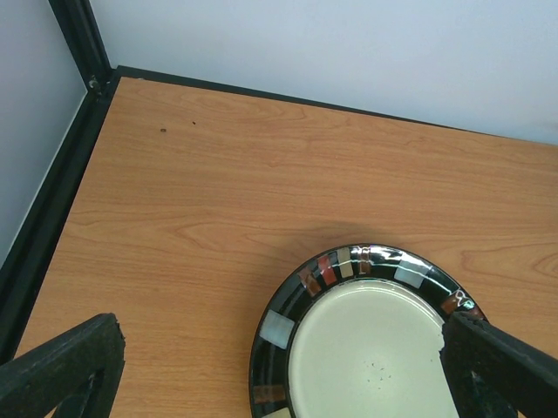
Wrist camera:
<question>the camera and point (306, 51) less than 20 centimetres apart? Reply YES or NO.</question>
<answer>NO</answer>
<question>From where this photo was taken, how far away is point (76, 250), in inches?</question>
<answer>12.4 inches</answer>
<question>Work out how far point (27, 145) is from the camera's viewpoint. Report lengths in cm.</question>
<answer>35.5 centimetres</answer>
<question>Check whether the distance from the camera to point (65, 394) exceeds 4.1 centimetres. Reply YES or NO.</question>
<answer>YES</answer>
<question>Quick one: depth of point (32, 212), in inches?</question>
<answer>13.6 inches</answer>
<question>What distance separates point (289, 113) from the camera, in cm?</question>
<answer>43.8 centimetres</answer>
